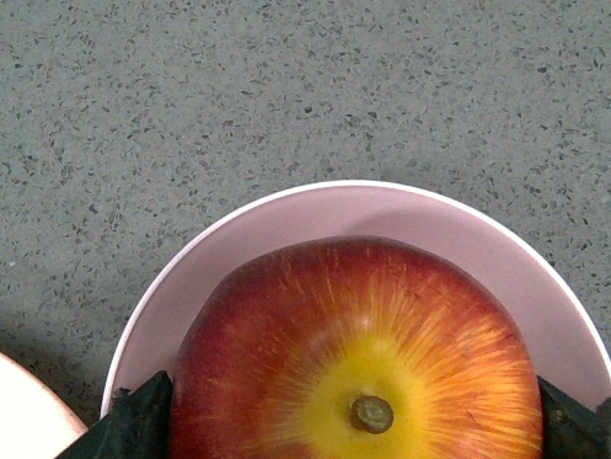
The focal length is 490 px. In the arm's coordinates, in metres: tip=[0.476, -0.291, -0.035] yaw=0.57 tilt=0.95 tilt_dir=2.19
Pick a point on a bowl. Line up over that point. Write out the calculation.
Bowl: pixel (566, 347)
Where the gripper would land: (348, 392)
Offset right in the image ≈ 0.051 m
Offset up in the image ≈ 0.013 m
Image right, in the arm's axes = (cos(yaw), sin(yaw)) = (cos(0.57), sin(0.57)) = (0.842, 0.540)
Image up, in the arm's axes = (-sin(yaw), cos(yaw)) = (-0.540, 0.842)
Move = offset right × image right + offset up × image up = 0.051 × (0.842, 0.540) + 0.013 × (-0.540, 0.842) = (0.036, 0.038) m
Goal = tip + move = (0.476, -0.291) + (0.036, 0.038) = (0.512, -0.253) m
Length of the move = √(0.036² + 0.038²) = 0.052 m
Lined up before moving (within 0.02 m)? 0.052 ≥ 0.02, so no
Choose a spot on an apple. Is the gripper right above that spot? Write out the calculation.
Apple: pixel (355, 442)
Where the gripper would land: (348, 392)
Offset right in the image ≈ 0.000 m
Offset up in the image ≈ -0.013 m
Image right, in the arm's axes = (cos(yaw), sin(yaw)) = (cos(0.57), sin(0.57)) = (0.842, 0.540)
Image up, in the arm's axes = (-sin(yaw), cos(yaw)) = (-0.540, 0.842)
Move = offset right × image right + offset up × image up = 0.000 × (0.842, 0.540) + (-0.013) × (-0.540, 0.842) = (0.007, -0.011) m
Goal = tip + move = (0.476, -0.291) + (0.007, -0.011) = (0.483, -0.302) m
Length of the move = √(0.007² + (-0.011)²) = 0.013 m
Lined up (within 0.02 m)? 0.013 < 0.02, so yes
